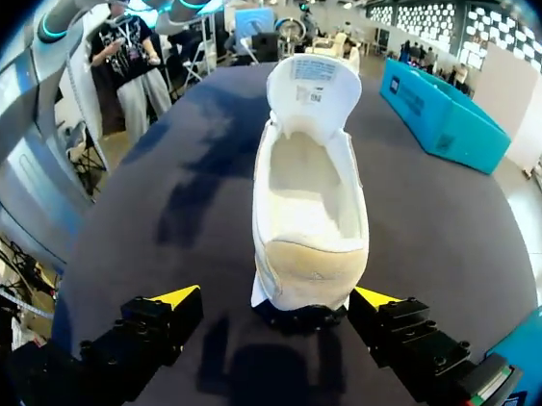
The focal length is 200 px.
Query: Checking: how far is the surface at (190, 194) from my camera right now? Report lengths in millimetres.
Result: The surface at (190, 194) sits about 265 millimetres away.
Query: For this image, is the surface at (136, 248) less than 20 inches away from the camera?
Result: Yes.
